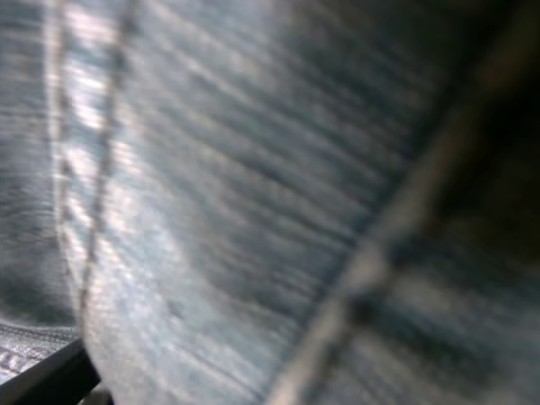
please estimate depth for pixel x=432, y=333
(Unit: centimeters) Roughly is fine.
That's 9 centimeters.
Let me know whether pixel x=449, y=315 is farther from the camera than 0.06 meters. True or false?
true
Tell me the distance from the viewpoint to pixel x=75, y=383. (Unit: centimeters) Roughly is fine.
7 centimeters.
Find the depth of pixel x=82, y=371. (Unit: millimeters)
I'd say 74 millimeters.
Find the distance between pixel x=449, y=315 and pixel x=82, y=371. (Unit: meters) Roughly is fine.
About 0.08 meters, straight-line.
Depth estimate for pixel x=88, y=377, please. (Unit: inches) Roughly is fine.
3 inches or so.
